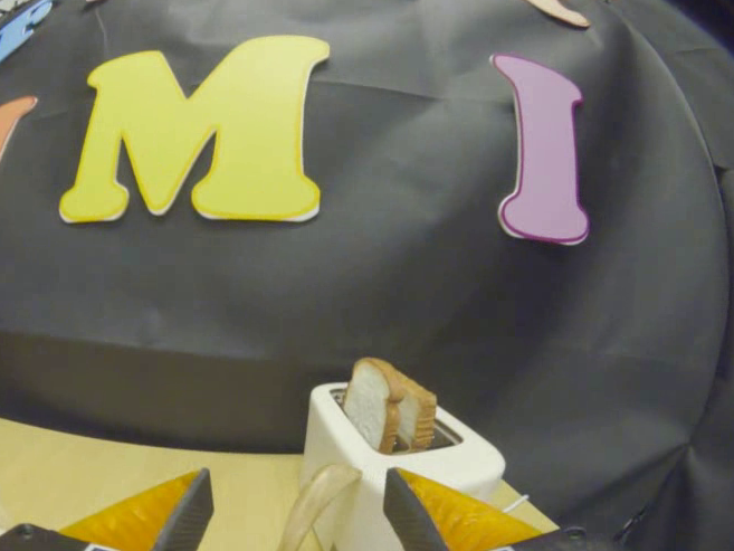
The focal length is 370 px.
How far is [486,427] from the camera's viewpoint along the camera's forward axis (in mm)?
474

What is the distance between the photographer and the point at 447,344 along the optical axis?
1.486 feet

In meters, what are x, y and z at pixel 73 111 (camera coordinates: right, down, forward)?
(-0.424, -0.332, 0.389)

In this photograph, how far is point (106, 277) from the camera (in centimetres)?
37.7

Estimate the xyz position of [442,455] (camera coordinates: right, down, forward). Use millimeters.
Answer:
(58, 135, 222)

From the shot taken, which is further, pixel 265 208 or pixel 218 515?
pixel 265 208

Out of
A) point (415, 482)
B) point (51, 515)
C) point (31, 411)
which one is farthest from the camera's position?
point (31, 411)

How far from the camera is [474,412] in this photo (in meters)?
0.47

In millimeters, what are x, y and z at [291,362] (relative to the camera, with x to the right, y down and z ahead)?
(-87, 114, 413)

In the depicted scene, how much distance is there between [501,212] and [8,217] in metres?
0.70

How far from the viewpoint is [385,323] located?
0.43 meters

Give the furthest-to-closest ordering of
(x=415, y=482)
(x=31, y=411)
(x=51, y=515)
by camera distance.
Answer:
(x=31, y=411) → (x=51, y=515) → (x=415, y=482)

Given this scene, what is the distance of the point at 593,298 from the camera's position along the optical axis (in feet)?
1.57

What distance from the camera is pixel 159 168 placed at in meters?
0.40

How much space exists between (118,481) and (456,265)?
50.3 centimetres

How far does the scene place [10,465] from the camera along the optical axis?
0.744 ft

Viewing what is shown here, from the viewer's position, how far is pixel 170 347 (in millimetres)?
385

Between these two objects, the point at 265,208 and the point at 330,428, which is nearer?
the point at 330,428

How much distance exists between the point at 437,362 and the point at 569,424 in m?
0.27

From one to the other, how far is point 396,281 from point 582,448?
45.5 cm

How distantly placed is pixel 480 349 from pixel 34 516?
0.58 meters

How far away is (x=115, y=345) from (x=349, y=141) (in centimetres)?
40.7

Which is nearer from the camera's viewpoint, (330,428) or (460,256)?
(330,428)
